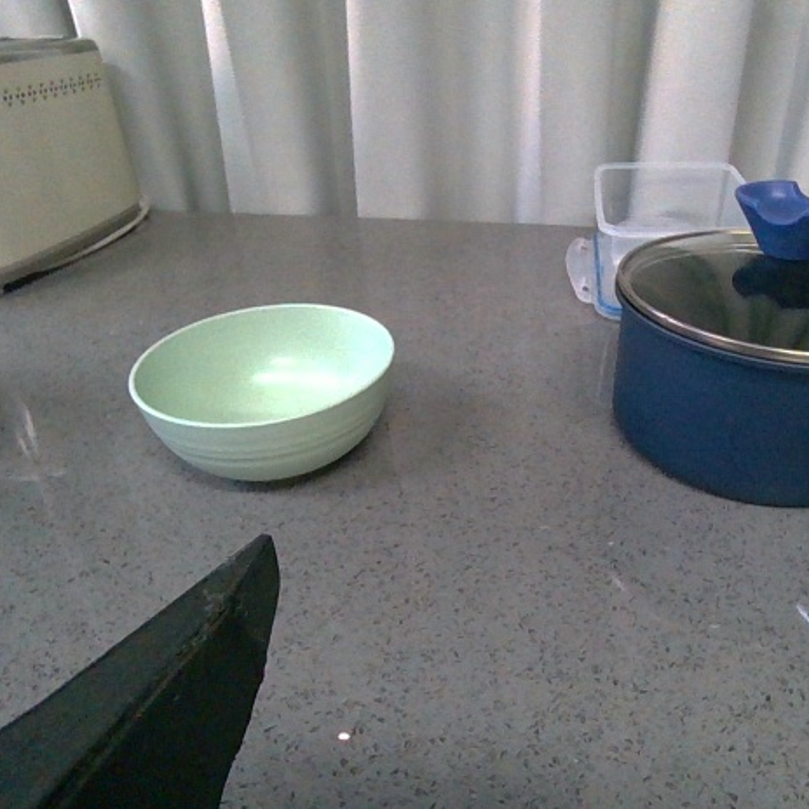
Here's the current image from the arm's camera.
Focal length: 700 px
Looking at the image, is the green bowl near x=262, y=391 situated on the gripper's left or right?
left
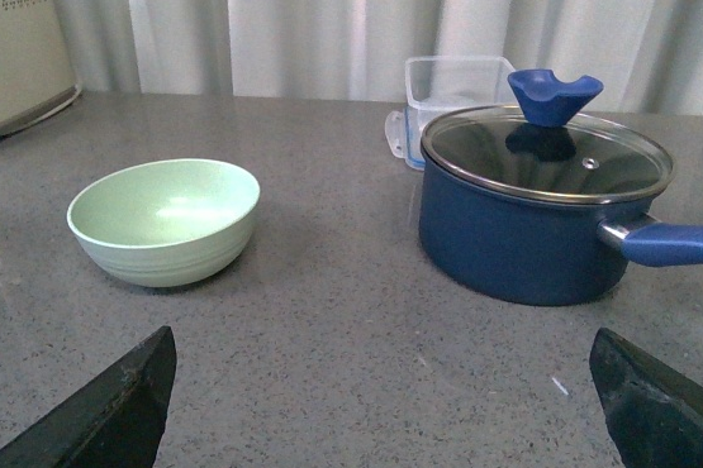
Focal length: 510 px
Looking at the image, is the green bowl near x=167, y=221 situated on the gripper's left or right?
left
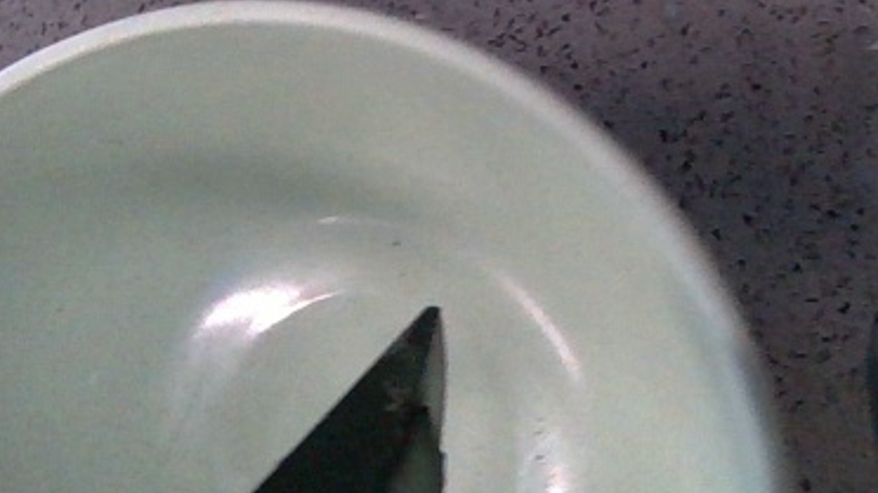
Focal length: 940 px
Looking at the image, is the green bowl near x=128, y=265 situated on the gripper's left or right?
left
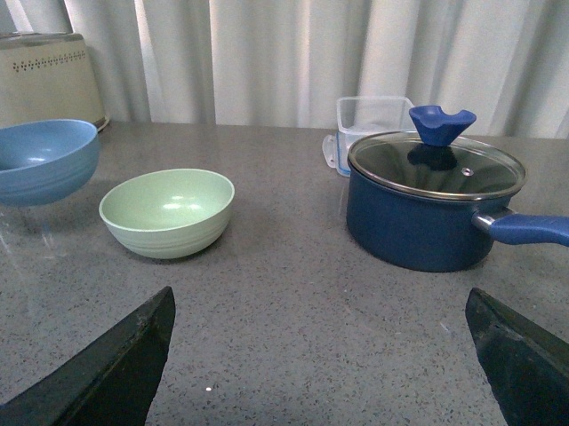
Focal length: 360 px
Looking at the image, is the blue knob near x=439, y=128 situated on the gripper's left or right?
right
